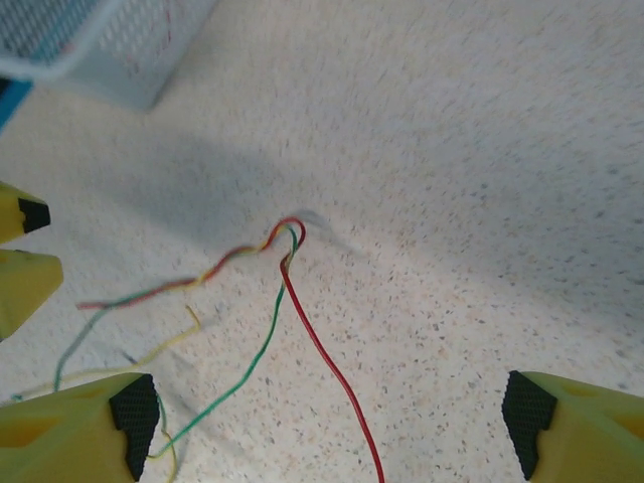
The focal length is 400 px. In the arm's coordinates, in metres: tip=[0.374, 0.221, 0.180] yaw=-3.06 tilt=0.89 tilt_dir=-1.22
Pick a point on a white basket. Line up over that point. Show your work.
White basket: at (115, 50)
Where the gripper would land: (414, 400)
Error right in the picture ≈ -0.229 m
Error up in the picture ≈ 0.295 m
Picture right, in the arm's axes = (cos(yaw), sin(yaw)) = (cos(-3.06), sin(-3.06)) = (-0.997, -0.082)
Picture up, in the arm's axes = (-sin(yaw), cos(yaw)) = (0.082, -0.997)
Move = error right × picture right + error up × picture up = -0.229 × (-0.997, -0.082) + 0.295 × (0.082, -0.997) = (0.253, -0.275) m
Goal = tip + move = (0.374, 0.221) + (0.253, -0.275) = (0.627, -0.054) m
Length of the move = √(0.253² + (-0.275)²) = 0.374 m
Lined up to begin with (within 0.02 m)? 0.374 ≥ 0.02, so no
